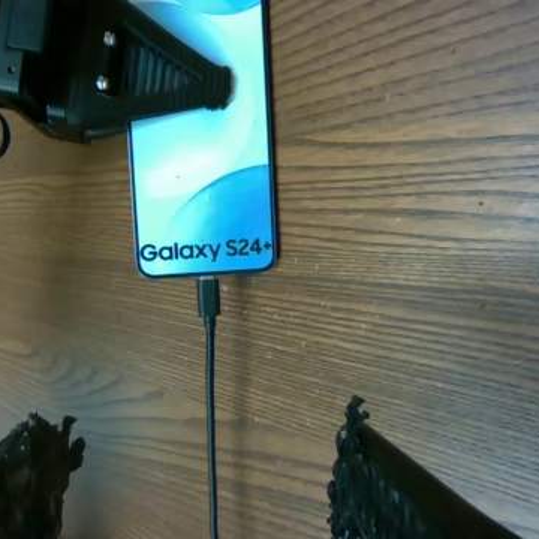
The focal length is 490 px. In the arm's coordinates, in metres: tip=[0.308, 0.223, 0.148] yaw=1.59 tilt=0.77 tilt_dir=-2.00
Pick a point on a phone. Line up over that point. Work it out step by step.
Phone: pixel (199, 150)
Where the gripper would land: (444, 315)
Error right in the image ≈ -0.126 m
Error up in the image ≈ 0.077 m
Image right, in the arm's axes = (cos(yaw), sin(yaw)) = (cos(1.59), sin(1.59)) = (-0.019, 1.000)
Image up, in the arm's axes = (-sin(yaw), cos(yaw)) = (-1.000, -0.019)
Move = error right × image right + error up × image up = -0.126 × (-0.019, 1.000) + 0.077 × (-1.000, -0.019) = (-0.075, -0.127) m
Target = tip + move = (0.308, 0.223) + (-0.075, -0.127) = (0.233, 0.096) m
Length of the move = √((-0.075)² + (-0.127)²) = 0.147 m
Already lined up (within 0.02 m)? 0.147 ≥ 0.02, so no
